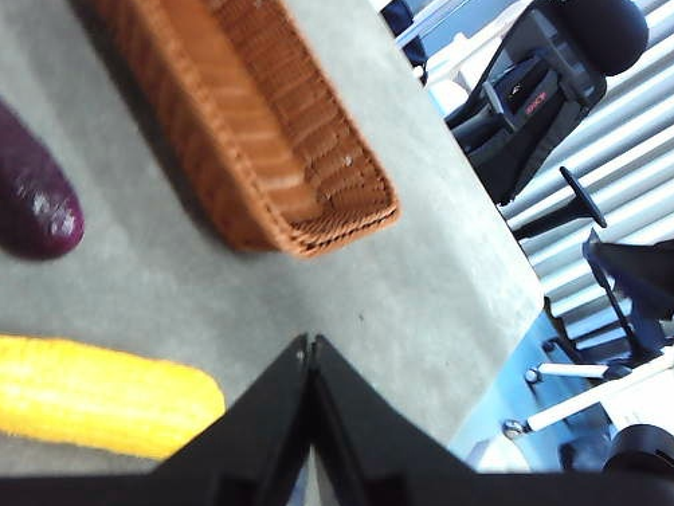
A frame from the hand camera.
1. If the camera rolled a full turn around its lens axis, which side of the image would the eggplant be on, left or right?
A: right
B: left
B
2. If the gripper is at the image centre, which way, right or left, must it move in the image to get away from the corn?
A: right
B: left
A
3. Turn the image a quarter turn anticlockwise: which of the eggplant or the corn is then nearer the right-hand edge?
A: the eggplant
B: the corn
B
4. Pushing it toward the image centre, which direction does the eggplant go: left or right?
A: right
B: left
A
